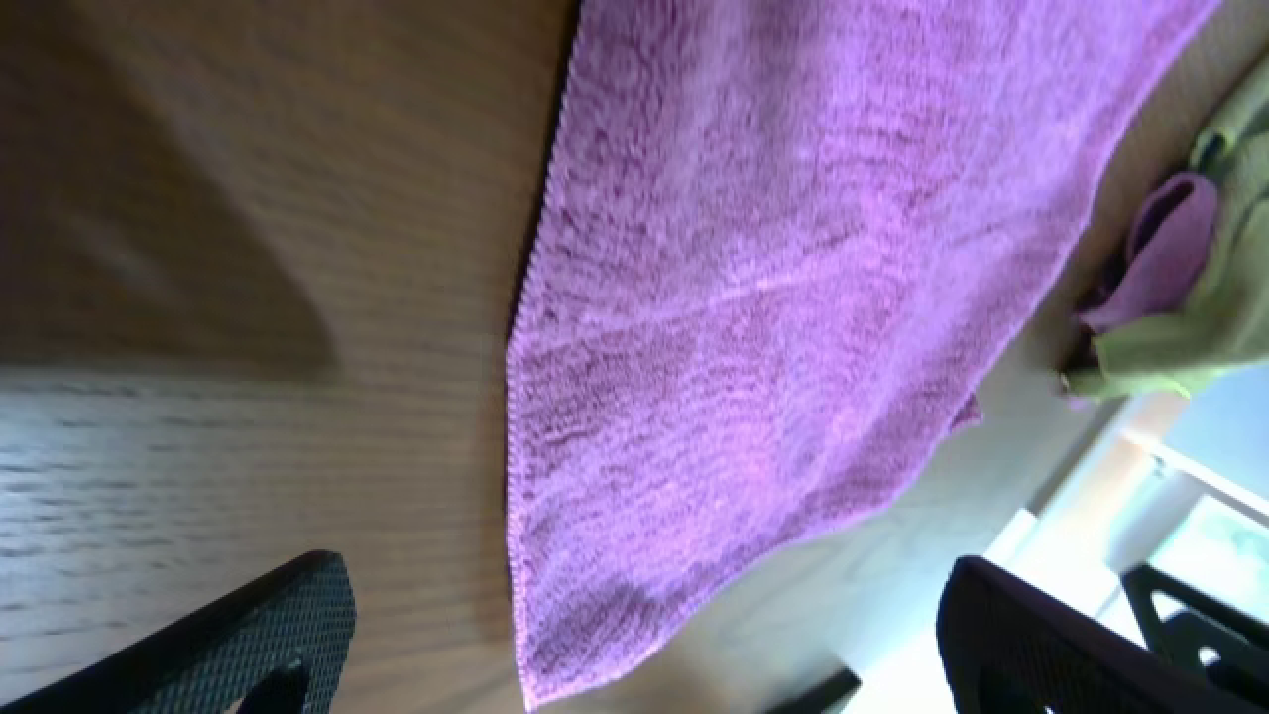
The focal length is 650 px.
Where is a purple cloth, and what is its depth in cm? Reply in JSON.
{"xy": [1170, 237], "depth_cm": 39.8}
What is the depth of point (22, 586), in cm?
9.7
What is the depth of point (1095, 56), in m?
0.23
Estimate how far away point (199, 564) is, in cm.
11.4
